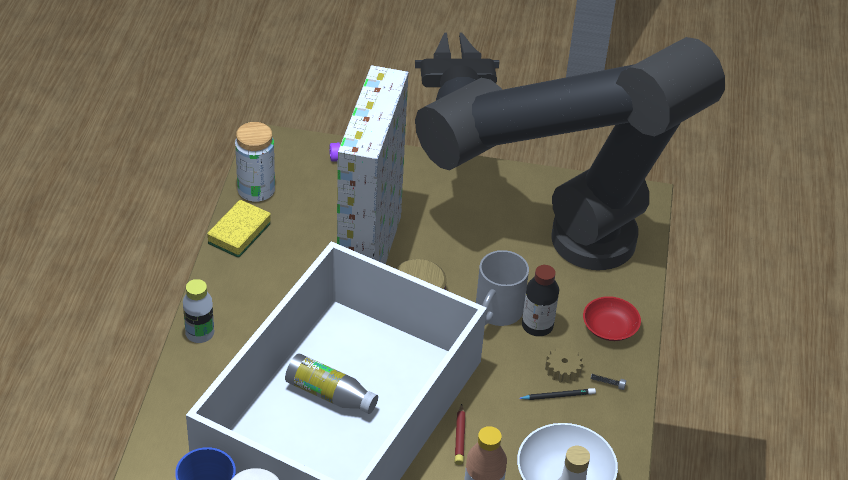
Query: Camera distance of the gear near column 564, row 364?
(1) 5.14 m (2) 11.24 m (3) 2.35 m
Result: (3) 2.35 m
Query: How far into the scene is the spot at pixel column 518, row 381, counting from the camera?
(1) 1.08 m (2) 2.35 m
Result: (2) 2.35 m
Query: what's the real distance the bottle near column 541, row 302 to the mug near column 502, row 287
(1) 0.06 m (2) 0.03 m (3) 0.13 m (4) 0.29 m
Result: (1) 0.06 m
Query: What is the depth value of the bottle near column 541, row 302?
(1) 1.20 m (2) 2.36 m
Result: (2) 2.36 m
Query: Give the depth of the spot at pixel column 674, row 104 relative to the camera.
(1) 4.06 m (2) 2.18 m
Result: (2) 2.18 m
Query: How far is the gear near column 564, row 364 to the spot at pixel column 230, row 254?
(1) 1.92 m (2) 1.04 m (3) 0.56 m
Result: (3) 0.56 m
